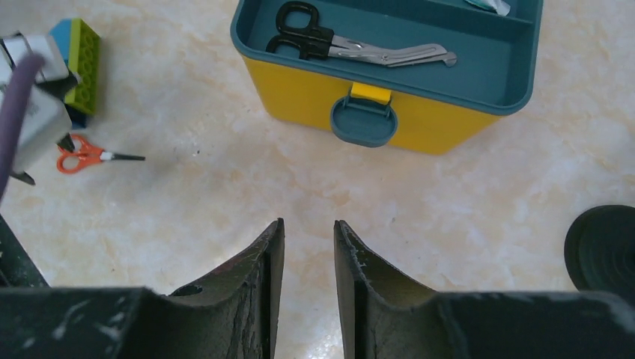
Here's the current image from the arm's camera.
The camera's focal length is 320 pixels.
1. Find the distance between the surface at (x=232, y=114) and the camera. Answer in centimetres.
about 35.2 cm
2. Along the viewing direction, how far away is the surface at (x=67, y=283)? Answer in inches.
about 12.5 in
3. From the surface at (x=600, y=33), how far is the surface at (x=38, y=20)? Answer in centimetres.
about 65.5 cm
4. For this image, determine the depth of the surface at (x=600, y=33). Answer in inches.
about 14.8 in
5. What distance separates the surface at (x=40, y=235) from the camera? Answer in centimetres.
about 32.6 cm
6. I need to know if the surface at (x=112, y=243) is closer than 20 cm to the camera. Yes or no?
no
